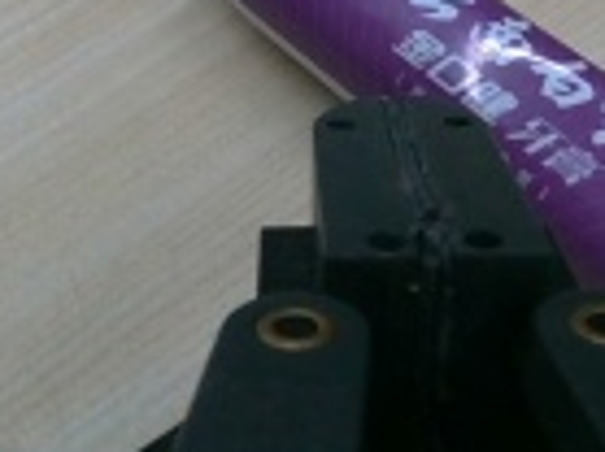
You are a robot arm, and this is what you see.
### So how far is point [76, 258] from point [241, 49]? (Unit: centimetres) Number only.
5.3

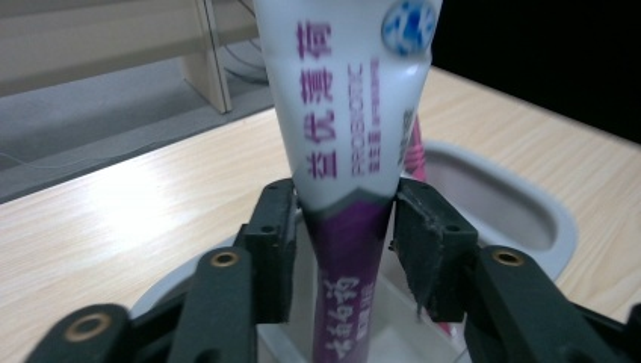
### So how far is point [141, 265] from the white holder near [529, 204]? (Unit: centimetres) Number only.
24.5

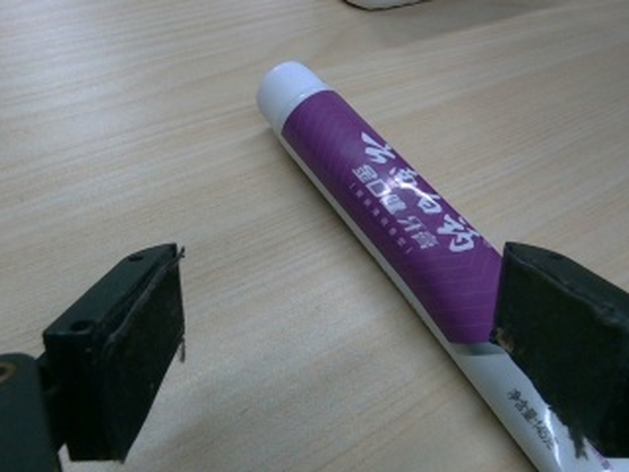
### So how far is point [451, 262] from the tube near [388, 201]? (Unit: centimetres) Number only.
2.9

